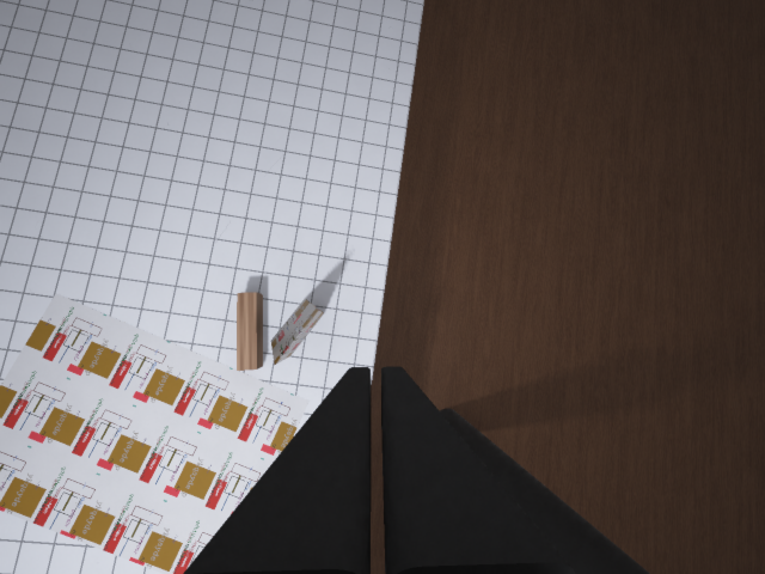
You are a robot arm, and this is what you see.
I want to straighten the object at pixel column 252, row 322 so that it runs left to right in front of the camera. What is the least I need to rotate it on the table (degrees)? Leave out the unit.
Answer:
87
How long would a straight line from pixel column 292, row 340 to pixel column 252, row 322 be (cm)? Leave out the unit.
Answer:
7.4
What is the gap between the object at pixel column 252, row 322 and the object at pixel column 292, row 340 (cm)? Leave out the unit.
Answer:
0.9
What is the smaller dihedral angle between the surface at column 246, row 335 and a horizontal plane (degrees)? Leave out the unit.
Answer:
0
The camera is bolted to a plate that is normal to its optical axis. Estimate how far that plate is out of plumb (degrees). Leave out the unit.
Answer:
81
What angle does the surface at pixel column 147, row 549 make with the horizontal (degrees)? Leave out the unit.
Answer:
0
